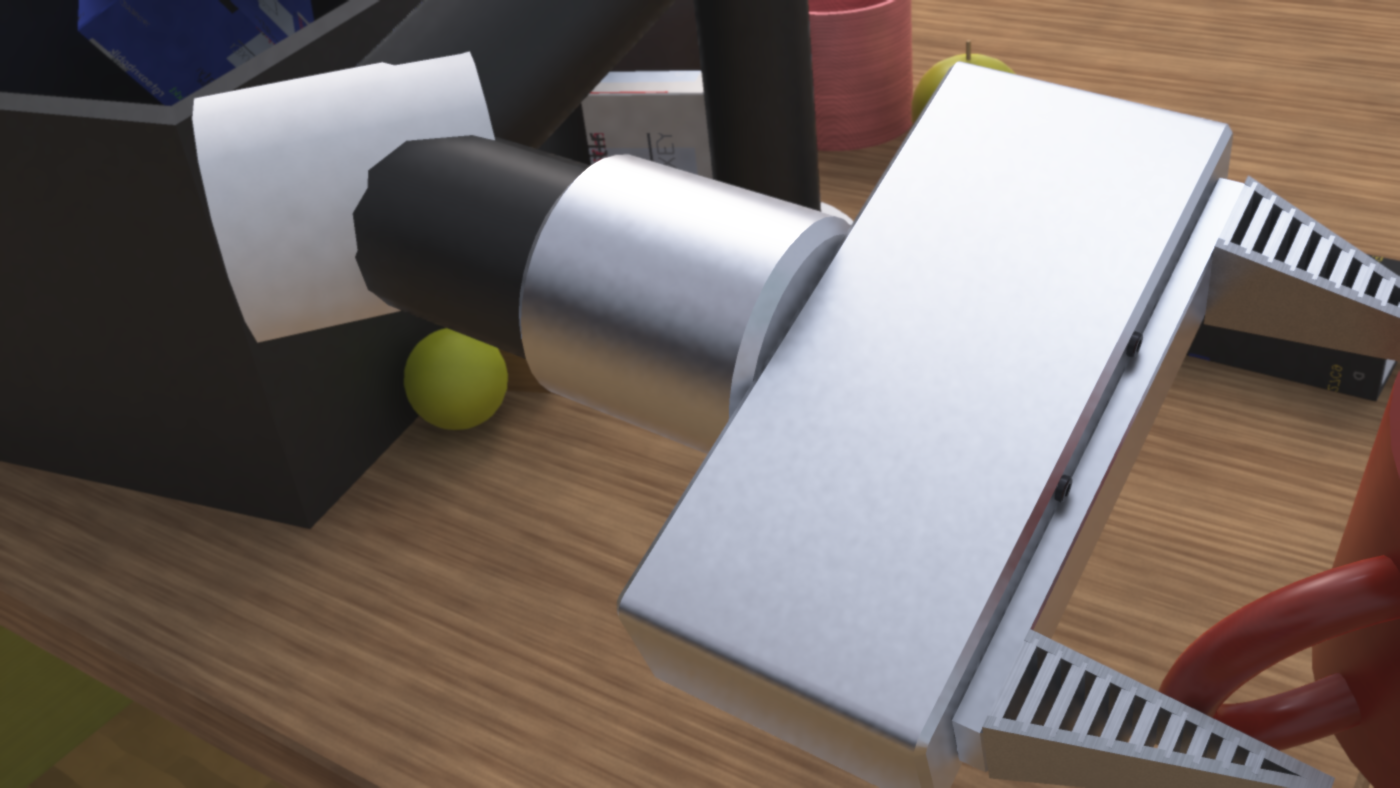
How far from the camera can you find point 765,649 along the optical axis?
243 millimetres

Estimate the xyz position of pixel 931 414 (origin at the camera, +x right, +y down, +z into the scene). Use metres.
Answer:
(0.043, 0.004, 0.262)

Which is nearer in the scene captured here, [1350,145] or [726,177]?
[726,177]

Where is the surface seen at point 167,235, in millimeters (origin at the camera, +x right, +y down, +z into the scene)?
(-185, -55, 487)

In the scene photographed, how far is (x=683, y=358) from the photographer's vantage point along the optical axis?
0.280 m

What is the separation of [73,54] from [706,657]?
662 millimetres

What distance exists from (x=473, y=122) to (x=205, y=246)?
0.194 meters

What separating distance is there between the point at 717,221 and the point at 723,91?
1.022 feet

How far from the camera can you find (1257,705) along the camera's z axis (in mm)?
260

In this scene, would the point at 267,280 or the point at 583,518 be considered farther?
the point at 583,518

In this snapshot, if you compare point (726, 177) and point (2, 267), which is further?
point (726, 177)

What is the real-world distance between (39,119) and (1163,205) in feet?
1.249

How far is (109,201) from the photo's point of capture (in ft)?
1.606

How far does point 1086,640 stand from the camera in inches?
18.04

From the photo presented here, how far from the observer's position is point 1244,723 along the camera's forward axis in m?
0.255

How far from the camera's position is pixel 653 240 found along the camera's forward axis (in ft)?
0.937

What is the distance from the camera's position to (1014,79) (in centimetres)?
30.4
